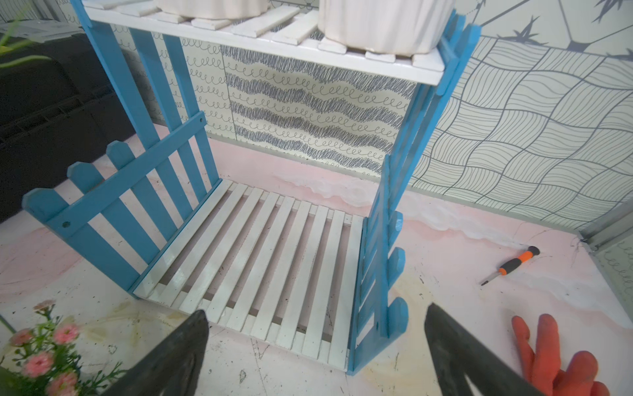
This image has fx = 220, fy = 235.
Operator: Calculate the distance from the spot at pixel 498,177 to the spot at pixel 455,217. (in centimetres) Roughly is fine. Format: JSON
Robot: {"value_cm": 12}
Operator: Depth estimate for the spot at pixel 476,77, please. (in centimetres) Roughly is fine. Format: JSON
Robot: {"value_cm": 35}
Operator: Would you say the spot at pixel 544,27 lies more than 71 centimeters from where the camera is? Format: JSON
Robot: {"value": false}
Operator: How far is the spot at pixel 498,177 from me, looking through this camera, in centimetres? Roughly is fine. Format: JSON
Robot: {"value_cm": 44}
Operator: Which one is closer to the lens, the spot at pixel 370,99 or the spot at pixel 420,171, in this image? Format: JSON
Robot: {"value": "spot at pixel 370,99"}
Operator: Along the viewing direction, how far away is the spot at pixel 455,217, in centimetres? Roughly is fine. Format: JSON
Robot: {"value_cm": 44}
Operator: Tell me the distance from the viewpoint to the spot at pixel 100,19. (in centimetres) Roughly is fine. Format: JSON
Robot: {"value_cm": 17}
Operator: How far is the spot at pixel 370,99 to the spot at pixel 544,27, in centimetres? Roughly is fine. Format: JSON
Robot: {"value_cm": 24}
